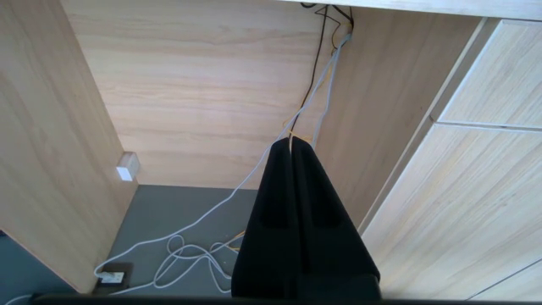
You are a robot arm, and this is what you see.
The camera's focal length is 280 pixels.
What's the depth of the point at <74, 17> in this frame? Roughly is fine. 0.71 m
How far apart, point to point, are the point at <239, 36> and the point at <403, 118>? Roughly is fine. 0.49 m
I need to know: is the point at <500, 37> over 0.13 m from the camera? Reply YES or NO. YES
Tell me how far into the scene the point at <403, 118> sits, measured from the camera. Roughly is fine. 0.42 m
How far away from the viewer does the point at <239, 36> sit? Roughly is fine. 0.73 m
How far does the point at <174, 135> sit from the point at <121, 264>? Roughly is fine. 0.48 m
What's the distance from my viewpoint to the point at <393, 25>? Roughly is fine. 0.47 m
